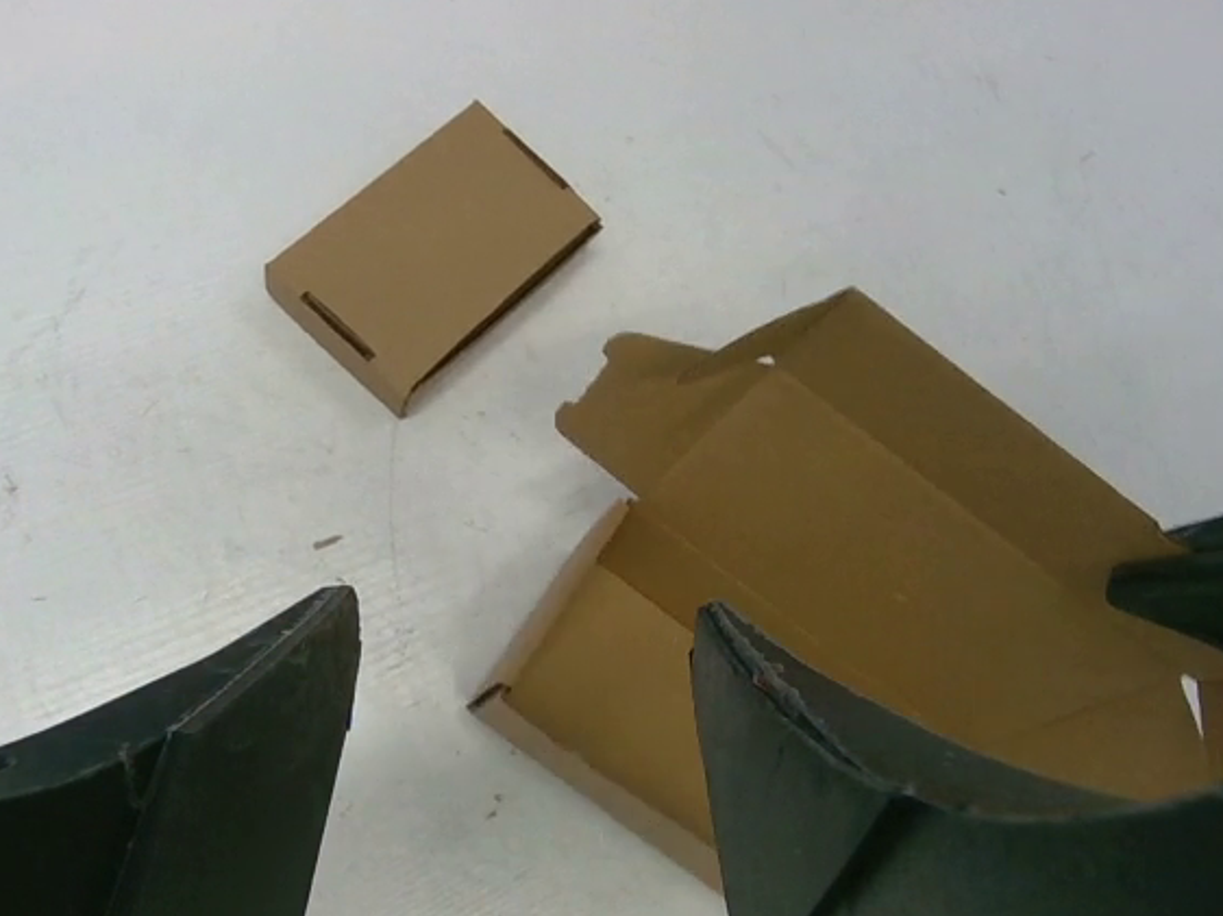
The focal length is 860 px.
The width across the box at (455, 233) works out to 8.0 centimetres.
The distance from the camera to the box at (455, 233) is 37.6 centimetres.
